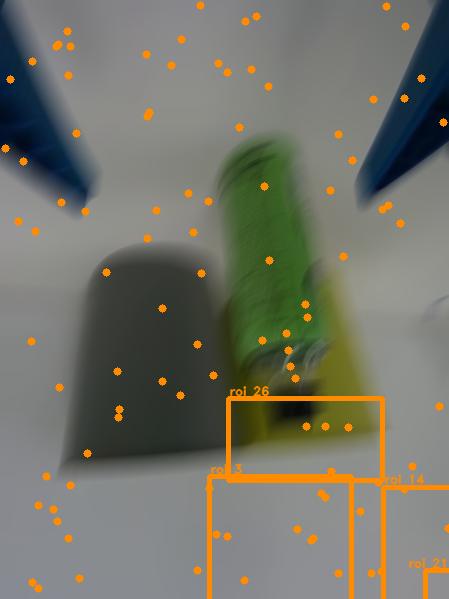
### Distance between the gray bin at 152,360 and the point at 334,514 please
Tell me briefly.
Roughly 424 millimetres.

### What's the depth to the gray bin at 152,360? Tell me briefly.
Roughly 375 millimetres from the viewpoint.

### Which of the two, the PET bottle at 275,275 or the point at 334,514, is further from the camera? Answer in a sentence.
The point at 334,514 lies farther out.

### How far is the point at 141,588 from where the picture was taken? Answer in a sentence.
Its depth is about 446 millimetres.

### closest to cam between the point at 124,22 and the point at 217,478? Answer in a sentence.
The point at 124,22 is closest.

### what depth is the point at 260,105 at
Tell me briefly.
About 251 millimetres.

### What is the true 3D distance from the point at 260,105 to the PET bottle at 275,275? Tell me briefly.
roughly 119 millimetres

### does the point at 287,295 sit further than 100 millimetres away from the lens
Yep

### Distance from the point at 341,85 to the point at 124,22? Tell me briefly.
139 millimetres

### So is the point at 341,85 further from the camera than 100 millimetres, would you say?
Yep

